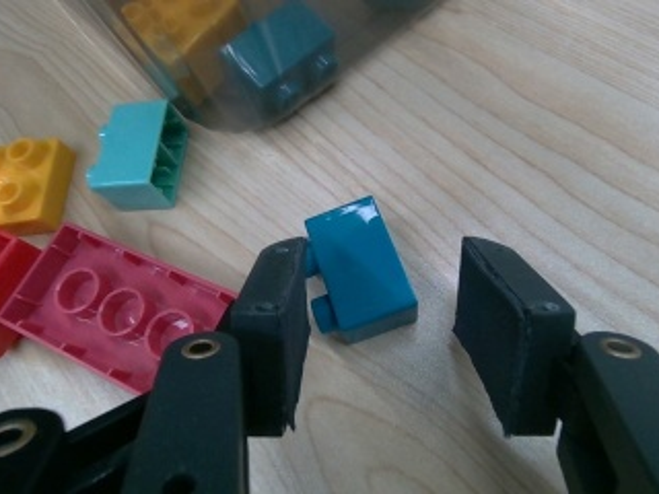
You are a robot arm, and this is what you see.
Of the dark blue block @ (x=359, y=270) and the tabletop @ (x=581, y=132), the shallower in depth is the dark blue block.
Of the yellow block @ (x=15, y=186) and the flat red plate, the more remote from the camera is the yellow block.
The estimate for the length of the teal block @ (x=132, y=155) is 4 cm.
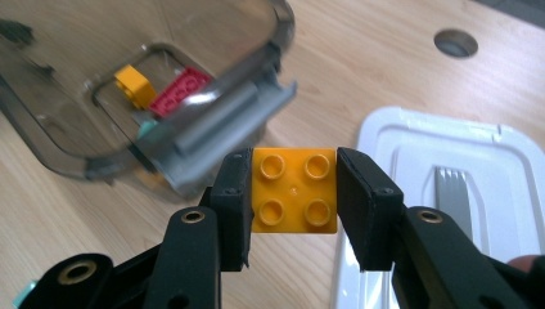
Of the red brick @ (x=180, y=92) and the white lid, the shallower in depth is the white lid.
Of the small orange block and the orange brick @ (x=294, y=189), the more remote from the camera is the small orange block.
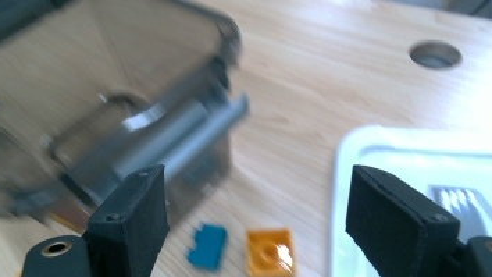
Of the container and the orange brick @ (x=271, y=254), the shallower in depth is the orange brick.
